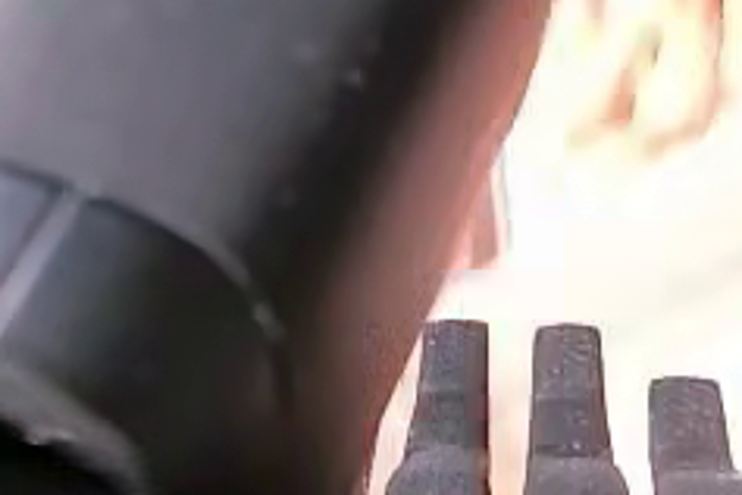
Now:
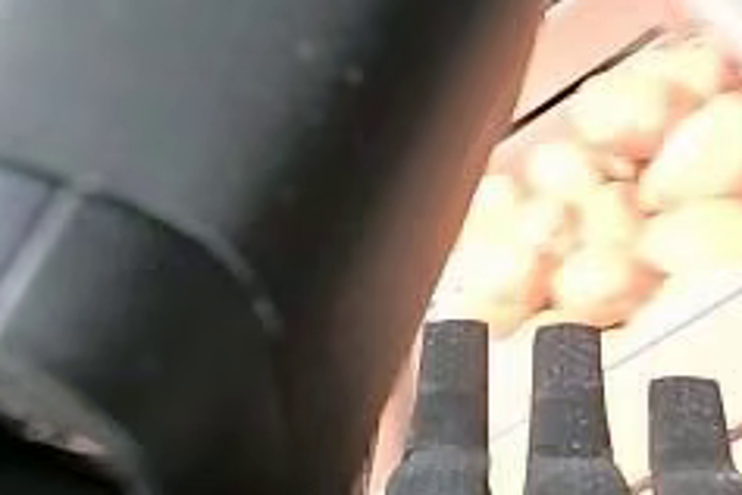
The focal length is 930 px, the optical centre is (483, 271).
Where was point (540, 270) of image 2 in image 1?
[619, 92]
